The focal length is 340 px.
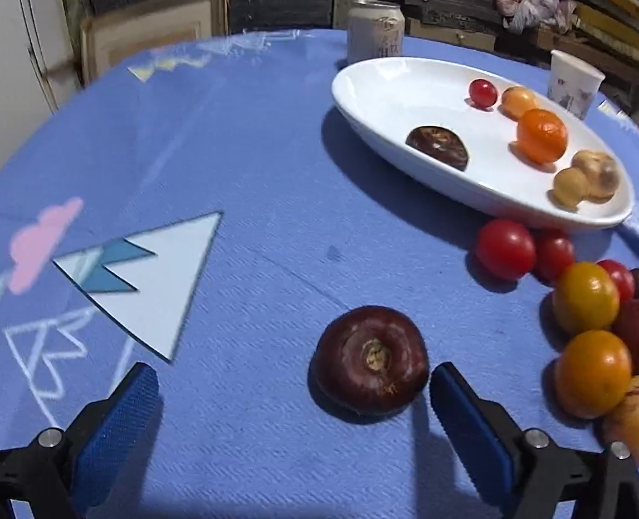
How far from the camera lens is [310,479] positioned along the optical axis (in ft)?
0.334

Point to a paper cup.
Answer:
(574,82)

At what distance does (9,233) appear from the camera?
0.179 meters

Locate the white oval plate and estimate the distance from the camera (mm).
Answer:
(381, 90), 274 mm

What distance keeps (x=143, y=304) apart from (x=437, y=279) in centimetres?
14.3

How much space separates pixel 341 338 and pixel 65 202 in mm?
225

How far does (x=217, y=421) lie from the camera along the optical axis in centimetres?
11.5

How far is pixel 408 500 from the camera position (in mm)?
96

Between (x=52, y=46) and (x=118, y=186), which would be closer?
(x=118, y=186)

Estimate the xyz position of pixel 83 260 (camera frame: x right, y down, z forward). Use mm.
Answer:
(-137, 0, 166)

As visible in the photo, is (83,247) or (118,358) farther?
(83,247)

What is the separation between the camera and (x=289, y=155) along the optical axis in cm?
22.8

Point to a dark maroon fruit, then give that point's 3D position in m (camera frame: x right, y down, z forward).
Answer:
[371,358], at (0.018, 0.034, 0.115)

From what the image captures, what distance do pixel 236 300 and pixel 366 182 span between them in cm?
11.1

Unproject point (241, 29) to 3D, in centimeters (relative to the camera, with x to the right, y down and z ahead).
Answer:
(-28.3, -90.5, 109.4)

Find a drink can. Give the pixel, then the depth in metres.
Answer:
(376, 37), 0.309 metres

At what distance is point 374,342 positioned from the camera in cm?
11.8

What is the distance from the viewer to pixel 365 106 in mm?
248

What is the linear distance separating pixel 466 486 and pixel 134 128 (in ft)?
1.152

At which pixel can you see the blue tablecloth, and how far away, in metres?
(242, 140), 0.244 metres

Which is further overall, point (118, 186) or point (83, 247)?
point (118, 186)

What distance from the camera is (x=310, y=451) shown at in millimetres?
109
